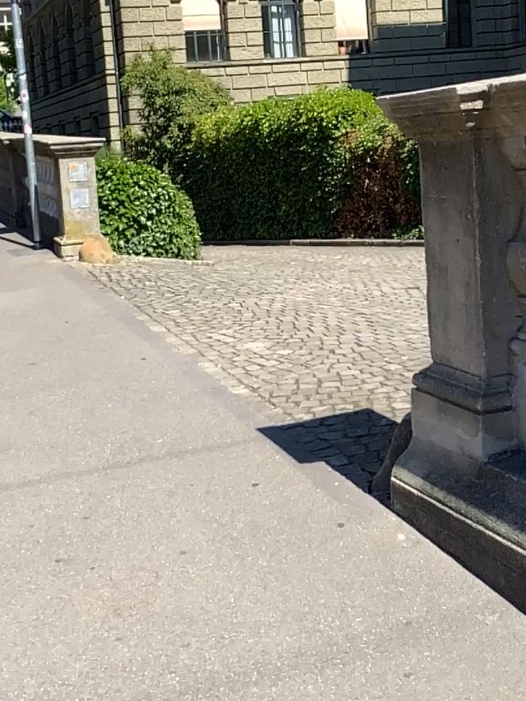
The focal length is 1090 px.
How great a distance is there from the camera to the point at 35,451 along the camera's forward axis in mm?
4454

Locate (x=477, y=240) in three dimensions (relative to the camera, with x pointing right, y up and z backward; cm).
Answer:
(63, 33, -324)

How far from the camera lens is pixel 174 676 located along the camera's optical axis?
2.73m

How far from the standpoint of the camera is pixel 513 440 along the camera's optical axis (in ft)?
10.6

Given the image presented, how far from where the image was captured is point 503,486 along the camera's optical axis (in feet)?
10.2

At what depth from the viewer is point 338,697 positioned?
262 cm

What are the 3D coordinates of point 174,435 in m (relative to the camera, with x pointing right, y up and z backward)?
(-0.36, -0.34, -4.45)

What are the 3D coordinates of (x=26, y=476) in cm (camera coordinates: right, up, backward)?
(-91, -48, -421)

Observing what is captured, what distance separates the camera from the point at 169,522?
12.0 ft

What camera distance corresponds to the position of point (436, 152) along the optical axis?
10.9 ft

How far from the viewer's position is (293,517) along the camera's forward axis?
3.62 metres

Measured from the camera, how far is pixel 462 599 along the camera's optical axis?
3034mm
